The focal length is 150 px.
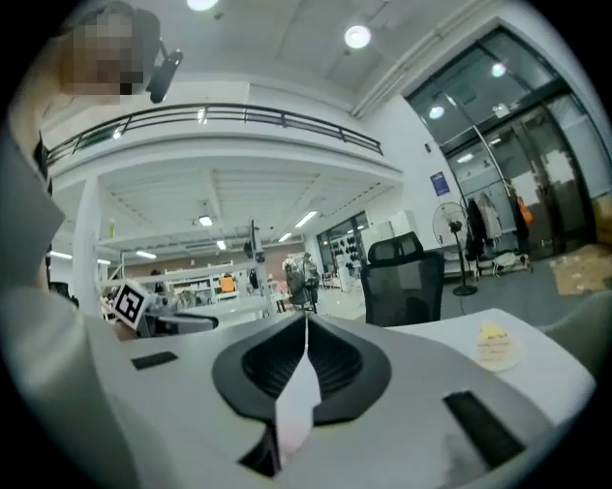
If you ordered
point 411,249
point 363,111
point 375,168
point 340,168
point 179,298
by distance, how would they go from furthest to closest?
point 363,111 > point 375,168 > point 340,168 > point 179,298 > point 411,249

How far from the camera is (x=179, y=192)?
2.032 m

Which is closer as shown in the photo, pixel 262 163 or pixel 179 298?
pixel 179 298

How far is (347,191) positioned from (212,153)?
127.23 inches

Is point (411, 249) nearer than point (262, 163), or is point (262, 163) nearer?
point (411, 249)

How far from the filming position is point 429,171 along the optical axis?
2.392m

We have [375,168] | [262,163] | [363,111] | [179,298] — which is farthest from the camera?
[363,111]

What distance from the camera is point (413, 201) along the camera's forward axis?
288.1cm

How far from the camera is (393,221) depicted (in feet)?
10.318

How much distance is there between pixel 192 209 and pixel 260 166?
2.125m

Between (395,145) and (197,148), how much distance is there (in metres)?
4.182

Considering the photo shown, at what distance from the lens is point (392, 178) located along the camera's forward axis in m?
2.812

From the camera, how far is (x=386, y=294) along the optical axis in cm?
80.7

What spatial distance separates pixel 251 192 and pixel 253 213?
1005 mm

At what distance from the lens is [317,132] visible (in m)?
2.382

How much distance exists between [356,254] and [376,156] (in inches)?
117.26

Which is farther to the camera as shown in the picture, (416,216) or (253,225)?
(416,216)

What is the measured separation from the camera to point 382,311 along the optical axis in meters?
0.798

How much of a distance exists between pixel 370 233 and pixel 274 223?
2.900 metres

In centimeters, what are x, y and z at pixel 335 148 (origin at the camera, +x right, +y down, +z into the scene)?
(47.9, -154.5, 205.4)

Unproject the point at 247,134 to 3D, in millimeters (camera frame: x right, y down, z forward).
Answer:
(-733, -1369, 1462)

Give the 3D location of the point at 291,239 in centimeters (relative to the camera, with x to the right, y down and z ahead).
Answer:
(-48.8, -16.8, 502.4)

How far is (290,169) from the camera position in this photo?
6.592ft
